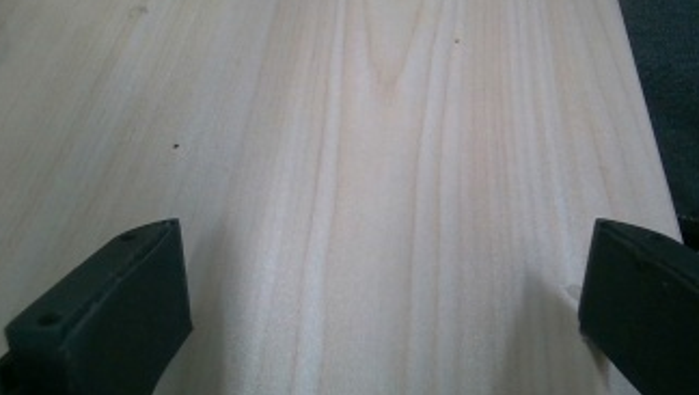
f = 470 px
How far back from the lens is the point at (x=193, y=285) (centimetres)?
Somewhere near 10.2 centimetres.
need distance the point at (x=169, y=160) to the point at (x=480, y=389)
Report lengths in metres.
0.090 metres or so.
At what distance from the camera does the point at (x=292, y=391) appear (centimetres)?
Approximately 9.2 centimetres.
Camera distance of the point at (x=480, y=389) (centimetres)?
Somewhere near 9.3 centimetres.
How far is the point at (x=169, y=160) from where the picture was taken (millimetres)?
It's about 119 millimetres away.
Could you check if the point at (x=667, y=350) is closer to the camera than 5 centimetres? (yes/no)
No
